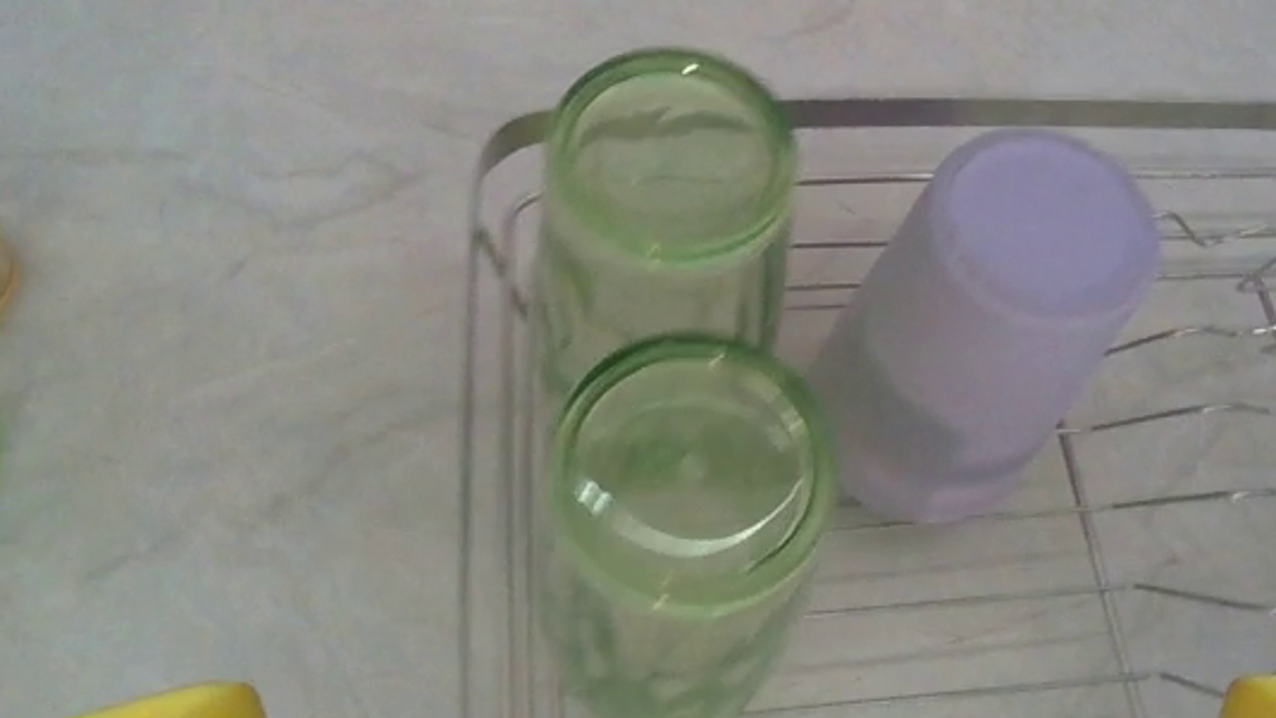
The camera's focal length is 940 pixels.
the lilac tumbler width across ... 0.07 metres
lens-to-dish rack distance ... 0.38 metres
